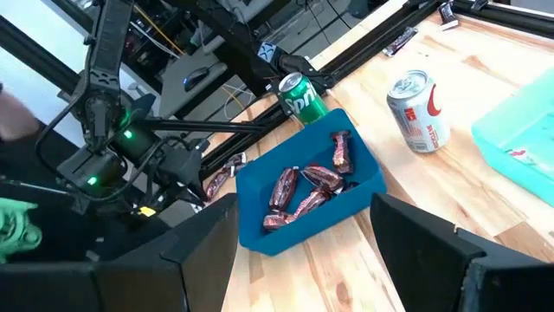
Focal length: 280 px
Q1. In gripper-forward terms, how far away is the can located at column 410, row 96 from the tips?
(A) 559mm
(B) 276mm
A1. (B)

Q2. In the left-right direction, how far is the can located at column 410, row 96 from the fingers?
(A) left 157mm
(B) right 157mm
A2. (B)

